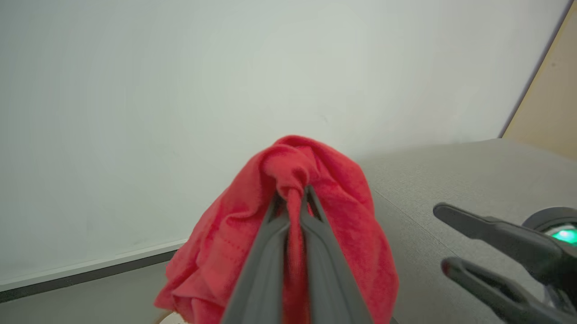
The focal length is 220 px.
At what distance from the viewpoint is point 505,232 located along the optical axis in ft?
0.409

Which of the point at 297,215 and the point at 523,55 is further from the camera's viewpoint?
the point at 523,55

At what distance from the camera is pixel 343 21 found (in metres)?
0.567

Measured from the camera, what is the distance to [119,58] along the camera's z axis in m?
0.408

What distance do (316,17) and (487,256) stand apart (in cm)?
62.4

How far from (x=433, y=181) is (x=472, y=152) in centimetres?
34.0

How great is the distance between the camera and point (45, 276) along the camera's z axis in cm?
52.2

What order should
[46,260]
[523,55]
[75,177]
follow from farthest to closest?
1. [523,55]
2. [46,260]
3. [75,177]

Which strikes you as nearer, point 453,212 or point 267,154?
point 267,154

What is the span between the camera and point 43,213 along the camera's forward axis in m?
0.468

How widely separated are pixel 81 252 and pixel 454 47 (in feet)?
4.403

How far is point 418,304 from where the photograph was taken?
441 mm

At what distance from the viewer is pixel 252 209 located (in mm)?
98

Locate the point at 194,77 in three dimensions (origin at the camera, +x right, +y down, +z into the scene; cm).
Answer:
(-20.9, -20.9, 48.2)

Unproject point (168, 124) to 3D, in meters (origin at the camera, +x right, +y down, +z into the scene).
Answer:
(-0.278, -0.110, 0.503)

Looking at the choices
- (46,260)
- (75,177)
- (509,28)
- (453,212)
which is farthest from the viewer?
(509,28)

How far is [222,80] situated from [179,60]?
0.318 ft

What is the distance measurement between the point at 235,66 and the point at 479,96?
1.157 meters

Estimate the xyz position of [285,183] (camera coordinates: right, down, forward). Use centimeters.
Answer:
(-0.1, 0.4, 8.5)

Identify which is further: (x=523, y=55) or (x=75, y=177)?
(x=523, y=55)

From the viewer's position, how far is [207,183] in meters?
0.621

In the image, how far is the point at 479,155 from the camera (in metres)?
0.707

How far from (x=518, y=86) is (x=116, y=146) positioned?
71.88 inches
